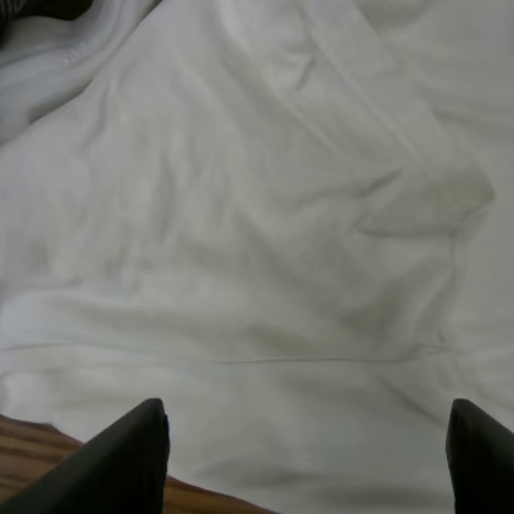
**Question:** Fingertips to the white cloth at pixel (217, 250), what's the distance?
**Answer:** 0.113 metres

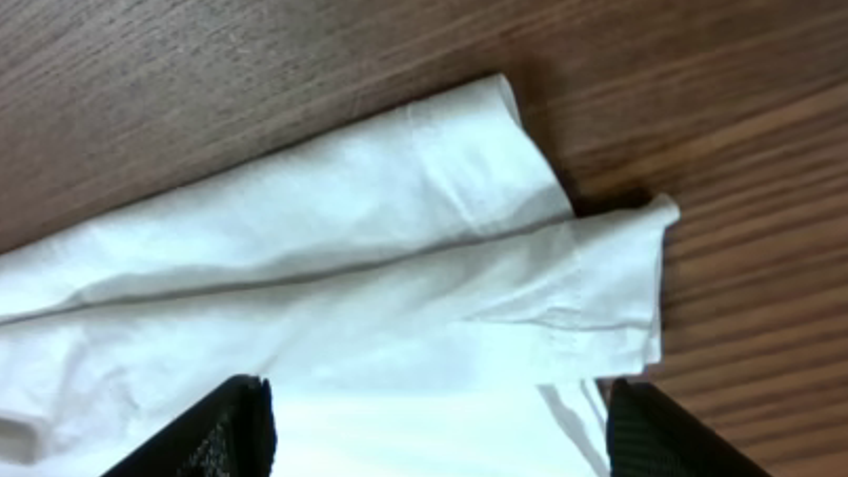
**Question:** Fingertips to the white cloth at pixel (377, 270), what's the distance?
**Answer:** 0.102 metres

